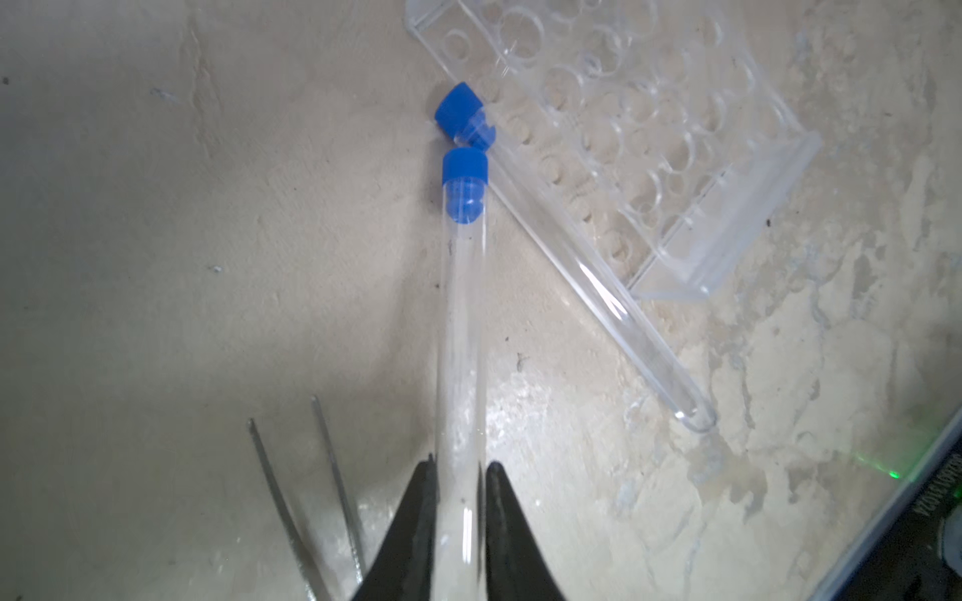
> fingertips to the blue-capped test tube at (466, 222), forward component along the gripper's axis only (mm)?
57 millimeters.
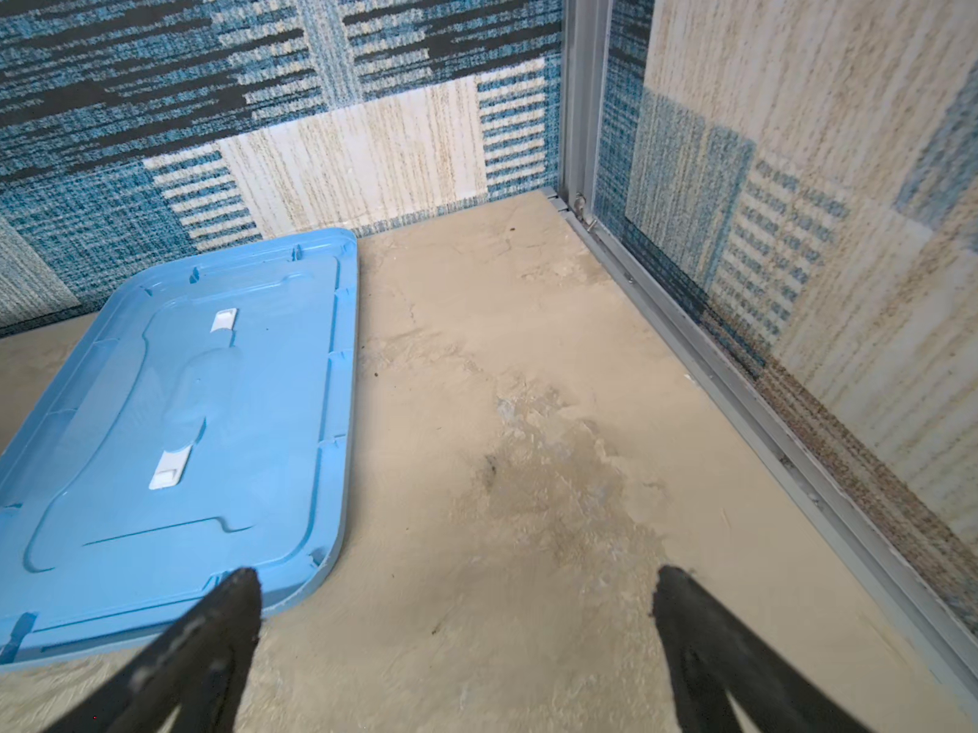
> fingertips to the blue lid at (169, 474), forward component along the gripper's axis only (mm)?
149 millimeters.
